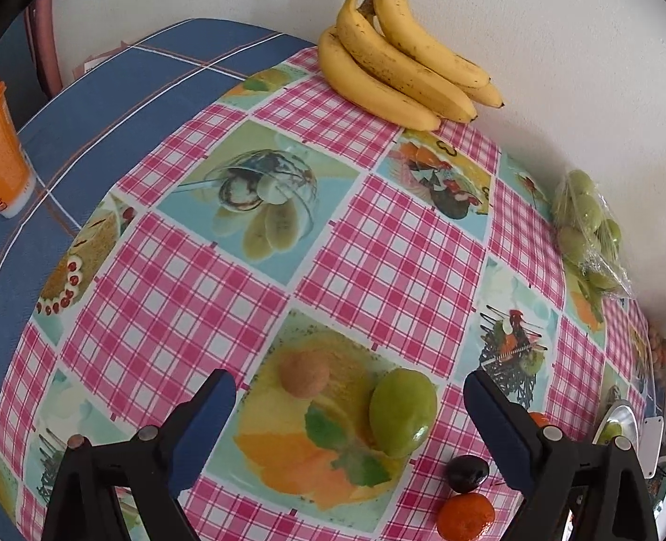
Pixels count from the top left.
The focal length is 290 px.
So how far away from us is the spot at pixel (176, 273) in this picture? Tell me briefly.
Answer:
Looking through the camera, the spot at pixel (176, 273) is about 0.167 meters away.
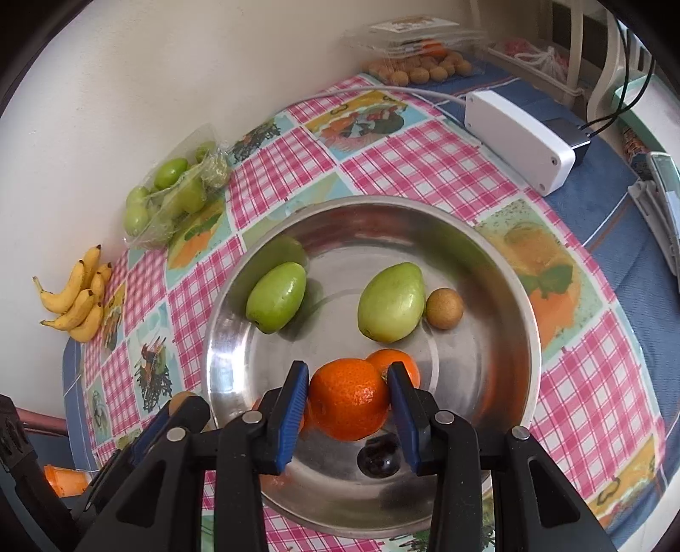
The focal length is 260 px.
So how far away from us is the spot at pixel (263, 316) in this picture? Tell me briefly.
Answer:
Looking through the camera, the spot at pixel (263, 316) is about 0.180 meters away.
